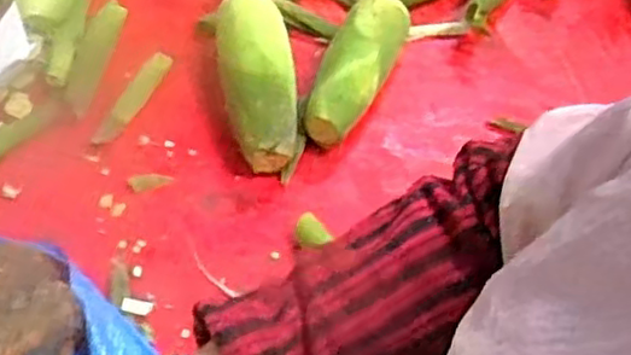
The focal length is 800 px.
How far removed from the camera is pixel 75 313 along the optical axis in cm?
61.5

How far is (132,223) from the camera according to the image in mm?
726

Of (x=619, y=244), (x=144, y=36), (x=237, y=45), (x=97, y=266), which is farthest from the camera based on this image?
(x=144, y=36)

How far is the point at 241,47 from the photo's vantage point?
2.553 feet

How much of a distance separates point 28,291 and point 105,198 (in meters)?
0.150

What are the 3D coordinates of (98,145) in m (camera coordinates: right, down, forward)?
(-0.212, -0.031, 0.777)

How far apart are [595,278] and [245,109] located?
1.610 feet

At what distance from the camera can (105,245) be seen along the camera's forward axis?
709mm

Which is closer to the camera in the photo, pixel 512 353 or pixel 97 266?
pixel 512 353

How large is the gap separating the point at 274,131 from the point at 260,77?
0.059 metres

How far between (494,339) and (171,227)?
454 mm

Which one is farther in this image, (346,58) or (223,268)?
(346,58)

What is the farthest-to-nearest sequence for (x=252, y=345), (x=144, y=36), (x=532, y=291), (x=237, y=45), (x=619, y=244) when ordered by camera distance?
(x=144, y=36), (x=237, y=45), (x=252, y=345), (x=532, y=291), (x=619, y=244)

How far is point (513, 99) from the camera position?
33.98 inches

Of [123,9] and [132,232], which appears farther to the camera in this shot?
[123,9]

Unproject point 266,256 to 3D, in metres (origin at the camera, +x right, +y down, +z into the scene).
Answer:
(-0.044, 0.069, 0.714)

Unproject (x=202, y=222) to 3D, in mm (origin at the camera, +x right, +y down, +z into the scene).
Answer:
(-103, 41, 730)

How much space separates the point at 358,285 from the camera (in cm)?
42.6

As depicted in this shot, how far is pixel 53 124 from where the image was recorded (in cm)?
78.4

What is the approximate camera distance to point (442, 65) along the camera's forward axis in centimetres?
89.7

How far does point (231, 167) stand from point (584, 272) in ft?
1.696

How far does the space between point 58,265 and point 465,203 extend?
357 millimetres

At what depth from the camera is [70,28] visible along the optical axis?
84.6cm
